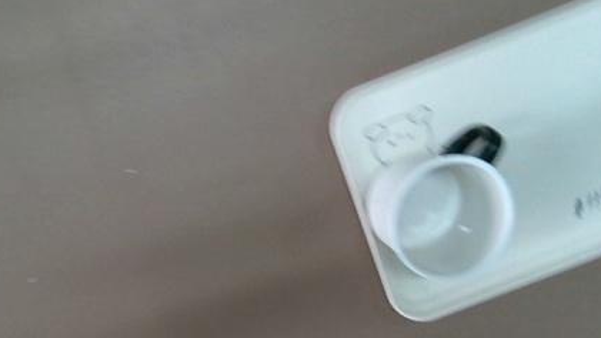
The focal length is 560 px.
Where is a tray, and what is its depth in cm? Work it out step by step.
Location: (590, 97)
Edge pixels: (485, 37), (574, 265)
Apparent size = √((574 - 485)² + (265 - 37)²) = 245 px
Physical size ≈ 22.8 cm
Depth = focal length × physical size / apparent size = 560 × 22.8 / 245 = 52.1 cm
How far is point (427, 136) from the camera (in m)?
0.482
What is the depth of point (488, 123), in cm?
48.3
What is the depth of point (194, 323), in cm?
50.4
